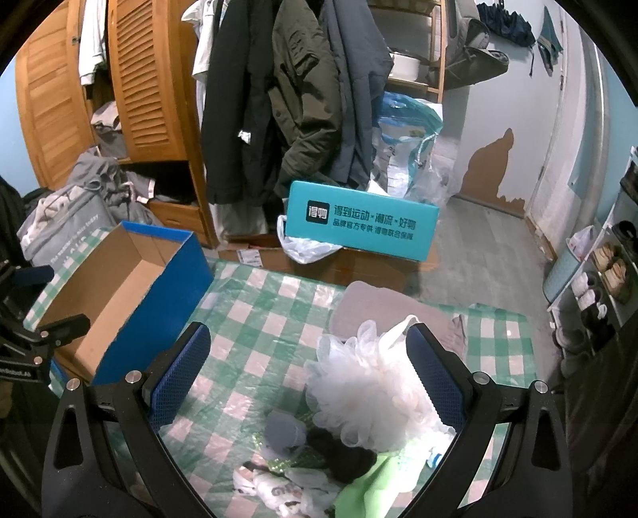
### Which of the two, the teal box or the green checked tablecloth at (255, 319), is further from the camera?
teal box

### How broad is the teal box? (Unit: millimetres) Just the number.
133

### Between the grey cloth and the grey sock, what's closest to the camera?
grey sock

